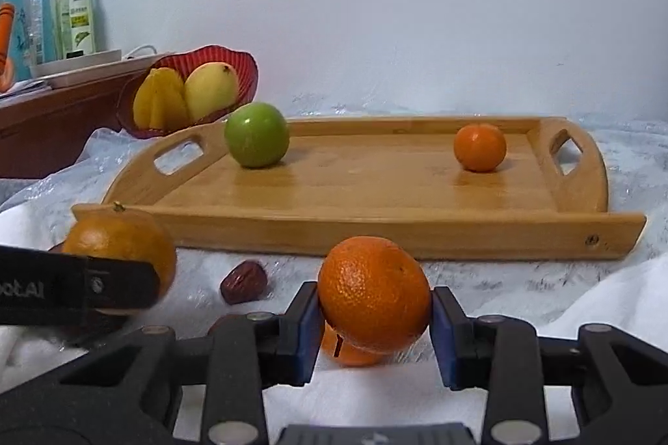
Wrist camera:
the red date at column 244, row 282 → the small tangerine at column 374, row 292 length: 5.6 in
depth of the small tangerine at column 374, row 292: 5.1 in
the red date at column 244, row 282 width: 1.1 in
